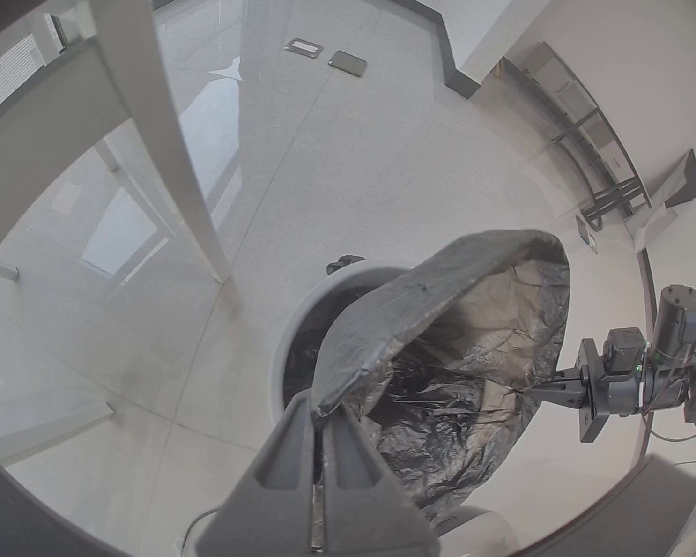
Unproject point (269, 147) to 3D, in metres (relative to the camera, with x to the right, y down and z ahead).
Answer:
(-0.172, -0.299, 0.485)

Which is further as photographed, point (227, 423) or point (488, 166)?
point (488, 166)

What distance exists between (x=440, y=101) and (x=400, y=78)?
182 mm

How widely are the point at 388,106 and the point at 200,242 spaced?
0.747 meters

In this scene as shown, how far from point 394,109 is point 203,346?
0.836 m

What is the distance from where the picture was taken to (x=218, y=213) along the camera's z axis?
41.2cm

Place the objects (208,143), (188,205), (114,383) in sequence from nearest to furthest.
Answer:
(188,205)
(114,383)
(208,143)

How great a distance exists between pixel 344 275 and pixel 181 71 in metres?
0.777

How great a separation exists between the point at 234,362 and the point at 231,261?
179 millimetres

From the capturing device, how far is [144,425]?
281mm

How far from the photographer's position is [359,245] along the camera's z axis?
1.659ft

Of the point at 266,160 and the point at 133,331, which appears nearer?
the point at 133,331

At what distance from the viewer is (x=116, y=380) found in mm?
278

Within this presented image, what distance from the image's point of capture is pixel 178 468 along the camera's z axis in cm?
28.5

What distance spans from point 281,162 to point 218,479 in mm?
637

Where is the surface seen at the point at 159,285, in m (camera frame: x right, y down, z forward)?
(-0.325, 0.015, 0.342)

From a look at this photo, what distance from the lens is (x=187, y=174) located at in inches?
5.14

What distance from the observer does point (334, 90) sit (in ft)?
2.004

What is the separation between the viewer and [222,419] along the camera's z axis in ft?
1.104

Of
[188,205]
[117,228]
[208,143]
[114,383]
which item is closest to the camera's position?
[188,205]

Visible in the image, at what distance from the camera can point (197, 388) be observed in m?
0.333

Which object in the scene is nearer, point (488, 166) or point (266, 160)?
point (266, 160)

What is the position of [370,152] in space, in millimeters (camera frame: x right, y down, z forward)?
(65, -326, 587)
